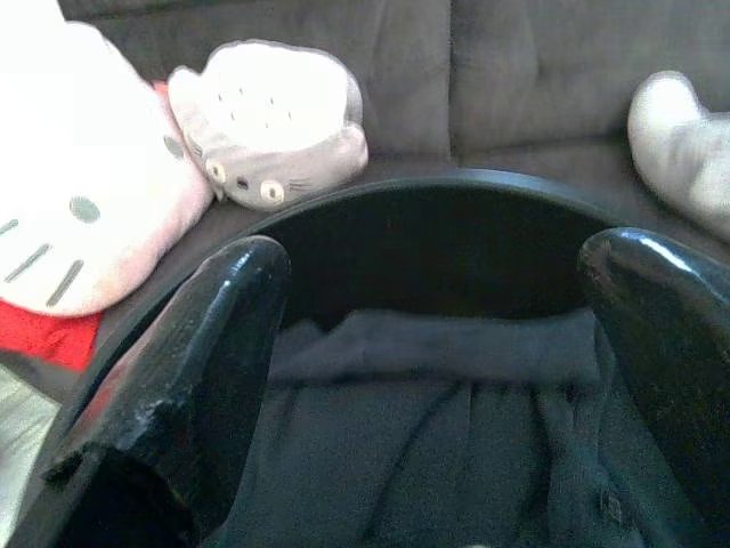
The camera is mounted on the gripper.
What's the distance from my viewpoint to the surface at (268, 355), in cm? Reply in plain English. 8.5 cm, roughly.
For the log: distance between the surface at (288, 127) and the surface at (690, 409), in cm? Reply in plain English. 68.5 cm
How far does the camera sit from the surface at (222, 496), in cm? Reply in plain English. 6.7 cm, roughly.
Where along the depth axis is the surface at (649, 72), counting from the camera, in cm? Reply in plain English. About 71.8 cm from the camera.
Range to the surface at (690, 409), in cm? Reply in plain English. 7.1 cm, roughly.
Between the surface at (649, 72) and the surface at (585, 53), how far is it, in cm? Reply in plain English. My estimate is 10.0 cm.
What's the camera's distance to the surface at (421, 154), in cm? Reply in plain English. The depth is 85.9 cm.
